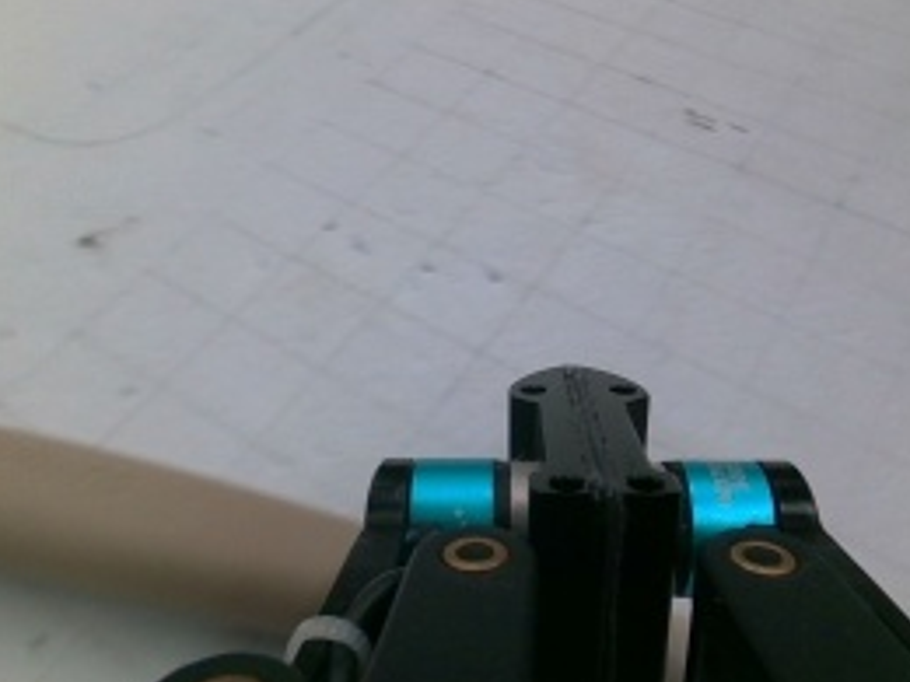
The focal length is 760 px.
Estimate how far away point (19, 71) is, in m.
0.201
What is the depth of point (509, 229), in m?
0.169
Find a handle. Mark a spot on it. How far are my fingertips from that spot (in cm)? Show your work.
Where the fingertips would meet: at (562, 448), depth ≈ 11.4 cm
Handle: at (71, 512), depth ≈ 11.2 cm
Ahead = object depth - fingertip depth = 11.2 - 11.4 = -0.2 cm
Right of the fingertips ≈ -7.3 cm
Down from the fingertips ≈ 0.9 cm
Distance = sqrt(ahead^2 + right^2 + down^2) = sqrt((-0.2)^2 + (-7.3)^2 + 0.9^2) = 7.4 cm
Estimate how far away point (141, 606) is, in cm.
12.0
